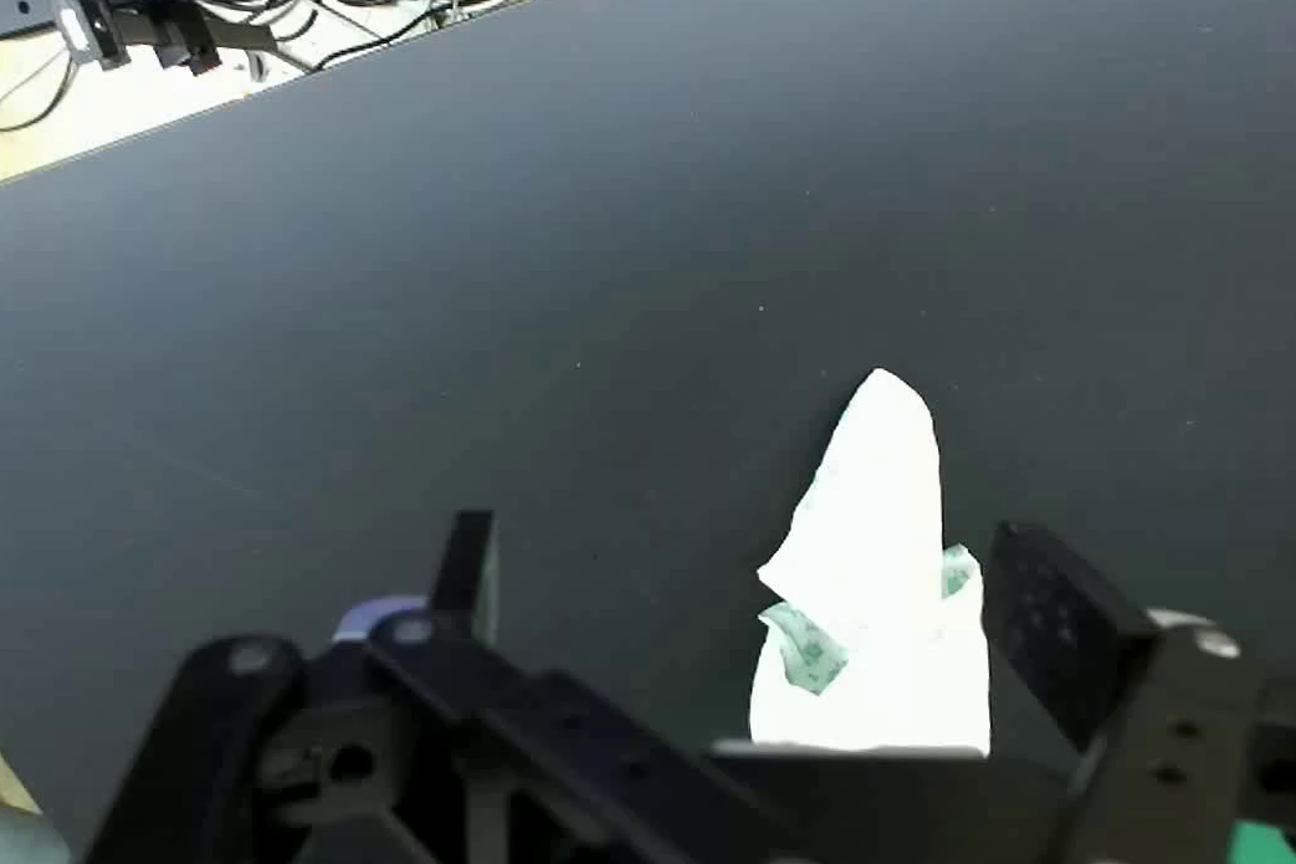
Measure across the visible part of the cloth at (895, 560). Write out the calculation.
True size ≈ 12.6 cm
Endpoints: (772, 557), (977, 563)
Size in the image = √((977 - 772)² + (563 - 557)²) = 205 px
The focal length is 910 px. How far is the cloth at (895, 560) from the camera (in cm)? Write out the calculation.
Distance from the camera = focal length × true size / size in the image = 910 × 12.6 / 205 = 55.9 cm
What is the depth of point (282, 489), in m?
0.646
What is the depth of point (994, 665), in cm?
68.0
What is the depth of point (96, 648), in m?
0.715
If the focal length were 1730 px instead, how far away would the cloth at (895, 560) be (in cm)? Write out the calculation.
Distance from the camera = focal length × true size / size in the image = 1730 × 12.6 / 205 = 106.3 cm
